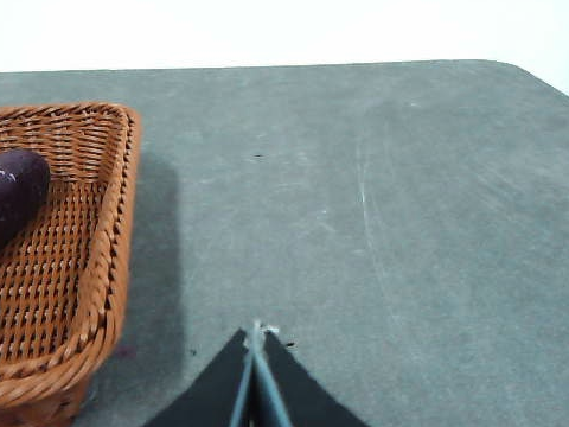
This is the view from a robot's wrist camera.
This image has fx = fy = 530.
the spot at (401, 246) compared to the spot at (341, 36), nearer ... the spot at (401, 246)
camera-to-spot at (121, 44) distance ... 0.680m
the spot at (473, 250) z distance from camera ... 0.370m
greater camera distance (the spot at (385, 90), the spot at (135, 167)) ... the spot at (385, 90)
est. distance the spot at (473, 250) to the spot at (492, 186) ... 0.099m
